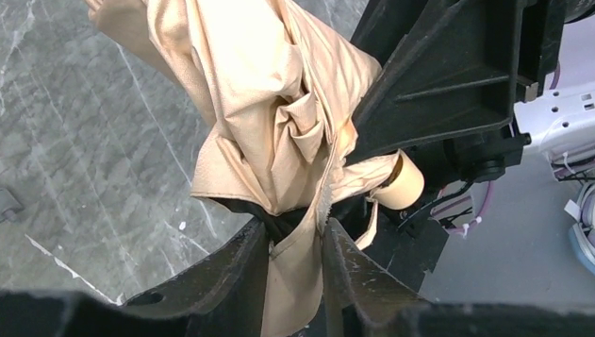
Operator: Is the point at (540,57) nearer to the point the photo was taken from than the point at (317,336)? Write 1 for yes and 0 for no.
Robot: 1
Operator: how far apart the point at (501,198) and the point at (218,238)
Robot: approx 45.2 centimeters
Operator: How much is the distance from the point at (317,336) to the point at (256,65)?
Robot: Close to 34.5 centimeters.
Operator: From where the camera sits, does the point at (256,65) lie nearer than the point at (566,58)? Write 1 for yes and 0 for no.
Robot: 1
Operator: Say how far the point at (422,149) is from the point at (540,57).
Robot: Straight line: 34.9 centimeters.
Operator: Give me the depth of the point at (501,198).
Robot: 61.4 centimeters, roughly.
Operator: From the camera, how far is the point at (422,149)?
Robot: The depth is 51.1 centimeters.
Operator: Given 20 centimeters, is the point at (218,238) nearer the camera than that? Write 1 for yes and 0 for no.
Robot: 0
